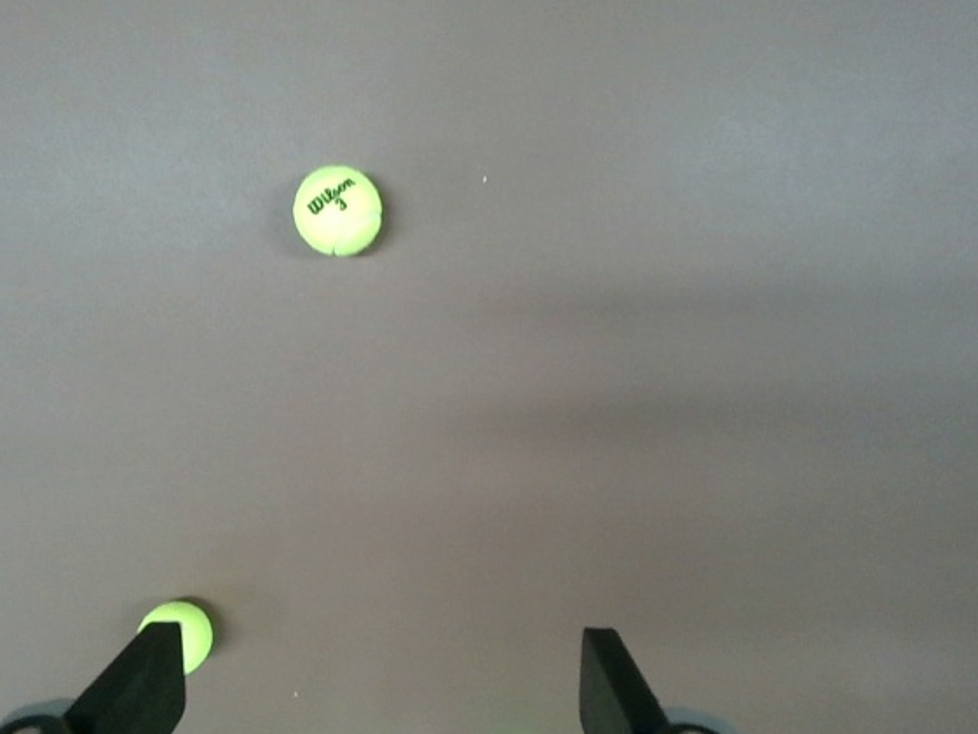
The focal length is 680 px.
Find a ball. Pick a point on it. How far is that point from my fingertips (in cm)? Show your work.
Where the fingertips would meet: at (383, 665), depth ≈ 16.4 cm
Ball: at (337, 210), depth ≈ 50.5 cm
Forward = object depth - fingertip depth = 50.5 - 16.4 = 34.1 cm
Right of the fingertips ≈ -5.6 cm
Down from the fingertips ≈ -21.2 cm
Distance = √(forward² + right² + down²) = √(34.1² + (-5.6)² + (-21.2)²) = 40.5 cm
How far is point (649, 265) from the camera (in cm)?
58.1
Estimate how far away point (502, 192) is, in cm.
56.3
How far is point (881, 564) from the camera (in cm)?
65.9
